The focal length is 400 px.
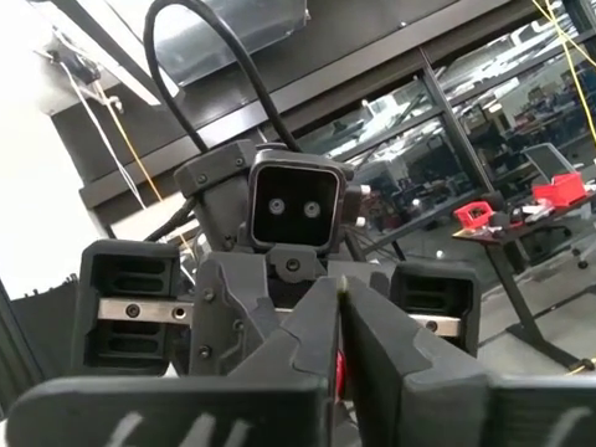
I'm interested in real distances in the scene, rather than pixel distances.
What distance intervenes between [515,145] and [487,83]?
2.136 feet

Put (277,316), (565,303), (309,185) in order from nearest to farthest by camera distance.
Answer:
1. (277,316)
2. (309,185)
3. (565,303)

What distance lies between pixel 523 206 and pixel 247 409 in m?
2.762

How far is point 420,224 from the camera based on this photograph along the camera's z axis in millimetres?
3895

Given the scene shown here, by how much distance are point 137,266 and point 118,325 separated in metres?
0.029

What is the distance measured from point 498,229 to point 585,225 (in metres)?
2.001

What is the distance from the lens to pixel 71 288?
10.620 feet

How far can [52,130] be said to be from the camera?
11.985 feet

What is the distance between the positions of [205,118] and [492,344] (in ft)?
9.713

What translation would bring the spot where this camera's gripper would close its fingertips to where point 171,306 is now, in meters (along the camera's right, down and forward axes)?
(-0.069, 0.019, 0.075)

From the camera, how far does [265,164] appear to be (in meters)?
0.200

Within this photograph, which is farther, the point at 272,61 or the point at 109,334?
the point at 272,61

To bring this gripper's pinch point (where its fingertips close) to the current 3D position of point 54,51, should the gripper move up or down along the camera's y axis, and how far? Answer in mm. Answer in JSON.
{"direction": "up", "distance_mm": 1192}

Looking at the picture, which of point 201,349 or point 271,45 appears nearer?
point 201,349

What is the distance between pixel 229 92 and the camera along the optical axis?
3.618 m

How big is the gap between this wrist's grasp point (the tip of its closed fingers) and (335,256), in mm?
87

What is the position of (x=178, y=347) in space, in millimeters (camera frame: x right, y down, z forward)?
(-55, 57, 187)

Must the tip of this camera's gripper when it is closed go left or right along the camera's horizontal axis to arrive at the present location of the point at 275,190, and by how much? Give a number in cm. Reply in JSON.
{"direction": "left", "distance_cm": 2.4}

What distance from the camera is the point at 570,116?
375.7 centimetres

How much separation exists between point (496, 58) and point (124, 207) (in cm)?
371.8

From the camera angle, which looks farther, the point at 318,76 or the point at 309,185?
the point at 318,76

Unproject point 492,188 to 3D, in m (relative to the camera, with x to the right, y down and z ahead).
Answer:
(1.844, -0.335, 3.794)

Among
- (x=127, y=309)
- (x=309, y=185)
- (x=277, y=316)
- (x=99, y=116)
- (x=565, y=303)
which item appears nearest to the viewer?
(x=277, y=316)

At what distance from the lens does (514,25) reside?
377.8 centimetres

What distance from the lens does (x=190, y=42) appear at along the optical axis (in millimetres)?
3113

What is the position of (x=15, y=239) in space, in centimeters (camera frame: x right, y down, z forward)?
(-220.1, 12.1, 315.9)

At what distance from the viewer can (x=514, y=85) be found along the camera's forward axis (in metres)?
3.798
